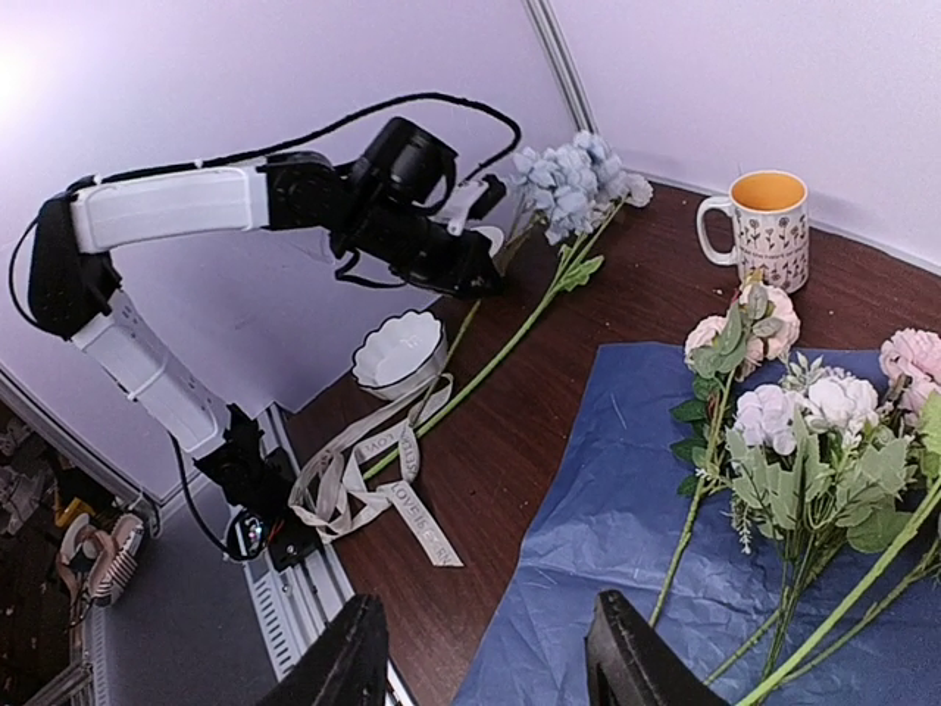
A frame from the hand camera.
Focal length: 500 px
What's the actual width across the white scalloped bowl at pixel column 400, row 356? Use metres. Roughly is fine. Number only. 0.13
How far is it from the white scalloped bowl at pixel column 400, row 356 over to the patterned mug at pixel column 782, row 191? Use metres. Roughly is fine. Number only. 0.51
Okay, the patterned mug versus the white scalloped bowl at pixel column 400, row 356: which one's closer to the camera? patterned mug
